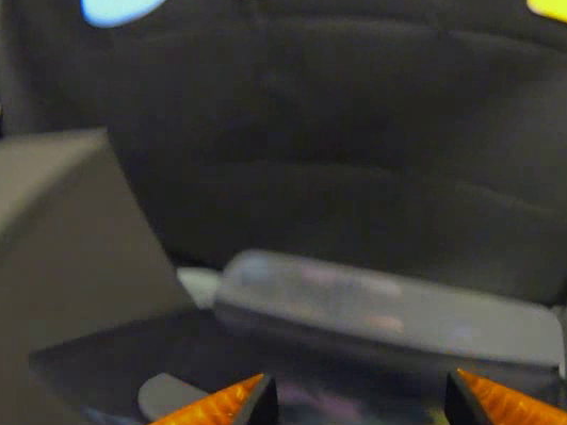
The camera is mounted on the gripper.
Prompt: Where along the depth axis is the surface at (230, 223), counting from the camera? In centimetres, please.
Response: roughly 99.6 cm

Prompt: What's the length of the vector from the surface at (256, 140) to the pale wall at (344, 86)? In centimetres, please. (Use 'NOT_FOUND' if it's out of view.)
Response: NOT_FOUND

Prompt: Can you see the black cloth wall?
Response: yep

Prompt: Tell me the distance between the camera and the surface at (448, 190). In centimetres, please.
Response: roughly 70.5 cm

